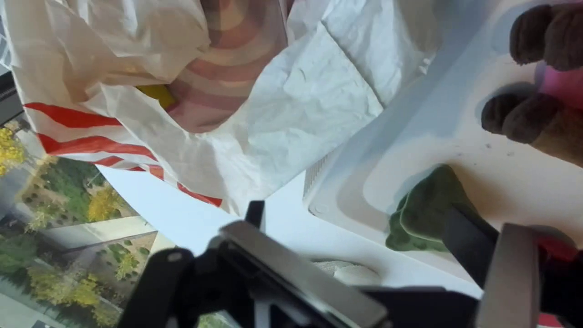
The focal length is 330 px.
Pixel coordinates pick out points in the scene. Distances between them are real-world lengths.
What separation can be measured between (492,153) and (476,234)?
172 mm

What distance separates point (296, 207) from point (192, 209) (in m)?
0.227

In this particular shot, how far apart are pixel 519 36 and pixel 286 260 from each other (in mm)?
197

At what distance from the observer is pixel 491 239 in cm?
12.7

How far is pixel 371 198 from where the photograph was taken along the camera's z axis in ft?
1.078

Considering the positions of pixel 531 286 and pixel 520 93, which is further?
pixel 520 93

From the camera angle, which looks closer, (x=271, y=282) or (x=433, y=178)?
(x=271, y=282)

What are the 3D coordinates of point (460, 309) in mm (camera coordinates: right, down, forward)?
(43, 37, 87)

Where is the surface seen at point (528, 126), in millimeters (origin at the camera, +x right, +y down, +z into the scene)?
(147, -24, 209)

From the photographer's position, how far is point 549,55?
0.595 ft

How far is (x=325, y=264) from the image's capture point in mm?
613

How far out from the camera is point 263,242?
0.108 metres

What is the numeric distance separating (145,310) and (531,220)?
1.151 feet

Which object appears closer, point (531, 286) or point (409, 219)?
point (531, 286)

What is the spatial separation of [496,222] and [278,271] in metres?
0.309

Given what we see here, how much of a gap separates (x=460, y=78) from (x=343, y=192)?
0.464 feet

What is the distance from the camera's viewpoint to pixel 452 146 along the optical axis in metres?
0.278

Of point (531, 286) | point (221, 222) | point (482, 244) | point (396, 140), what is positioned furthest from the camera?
point (221, 222)

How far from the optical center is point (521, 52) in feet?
0.650

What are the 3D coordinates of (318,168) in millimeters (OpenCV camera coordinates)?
(23, 3, 316)

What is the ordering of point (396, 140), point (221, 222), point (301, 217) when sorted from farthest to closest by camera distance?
point (221, 222)
point (301, 217)
point (396, 140)

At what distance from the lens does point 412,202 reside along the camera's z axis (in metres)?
0.294

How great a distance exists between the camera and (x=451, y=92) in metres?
0.246
